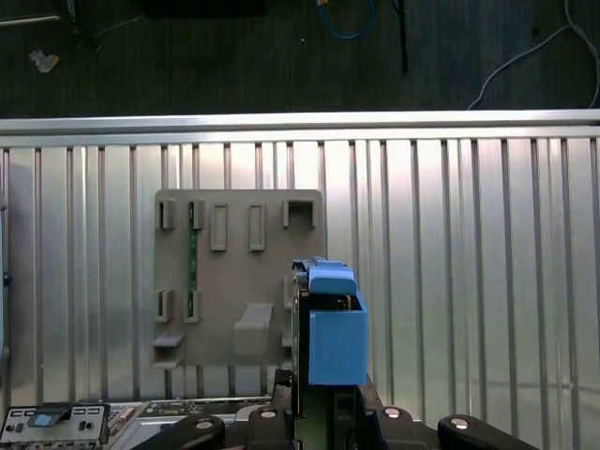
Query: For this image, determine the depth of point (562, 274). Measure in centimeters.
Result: Approx. 47 centimeters
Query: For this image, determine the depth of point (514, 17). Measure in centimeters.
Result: Approx. 132 centimeters
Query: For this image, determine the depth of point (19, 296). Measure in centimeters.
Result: Approx. 46 centimeters
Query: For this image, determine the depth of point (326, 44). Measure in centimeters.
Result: Approx. 130 centimeters
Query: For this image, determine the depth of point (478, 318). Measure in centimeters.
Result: Approx. 47 centimeters
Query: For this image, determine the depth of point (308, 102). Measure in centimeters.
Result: Approx. 129 centimeters
